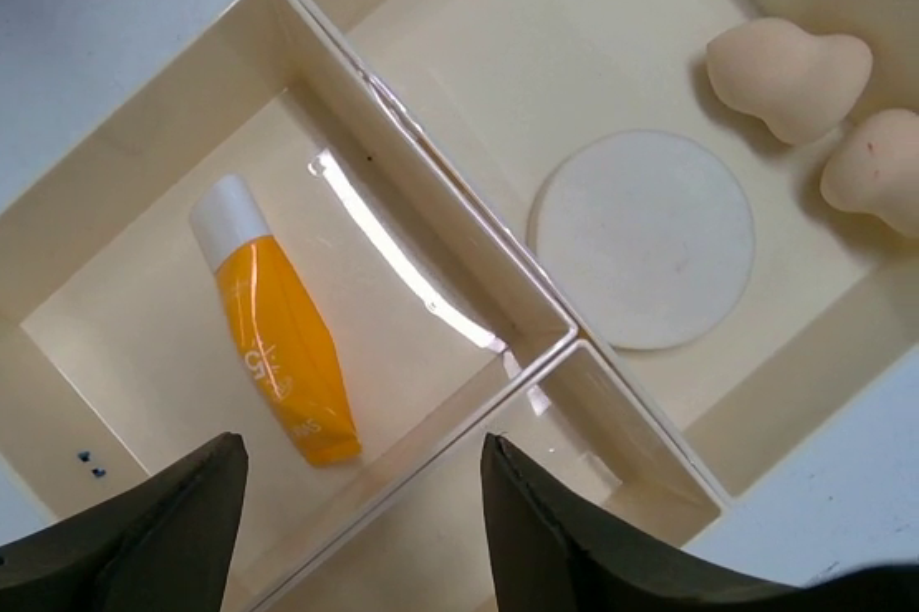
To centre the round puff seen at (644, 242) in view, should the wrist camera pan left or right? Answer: right
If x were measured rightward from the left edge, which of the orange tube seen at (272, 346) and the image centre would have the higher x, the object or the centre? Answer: the centre
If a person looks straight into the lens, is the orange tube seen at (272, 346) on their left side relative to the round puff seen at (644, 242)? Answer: no
